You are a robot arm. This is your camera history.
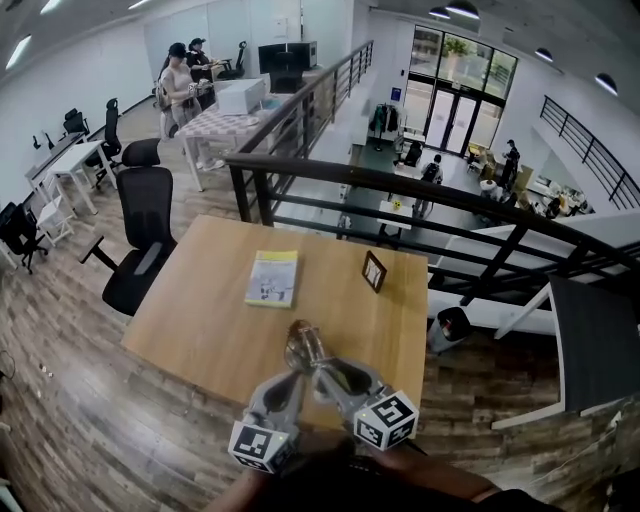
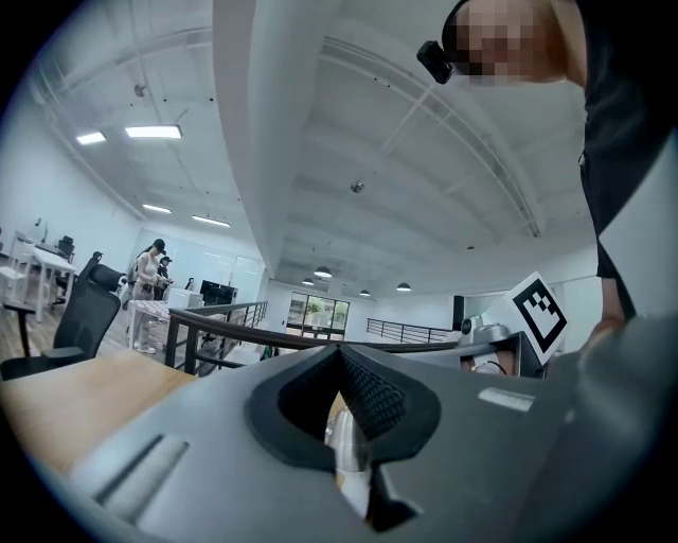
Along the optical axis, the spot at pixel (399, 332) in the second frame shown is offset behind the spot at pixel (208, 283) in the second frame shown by 3.13 metres.
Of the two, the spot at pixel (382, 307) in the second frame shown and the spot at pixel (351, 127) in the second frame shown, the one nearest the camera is the spot at pixel (351, 127) in the second frame shown.
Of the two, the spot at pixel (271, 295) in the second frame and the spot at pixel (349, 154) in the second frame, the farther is the spot at pixel (271, 295) in the second frame.
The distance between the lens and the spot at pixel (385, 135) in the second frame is 1.86 metres.
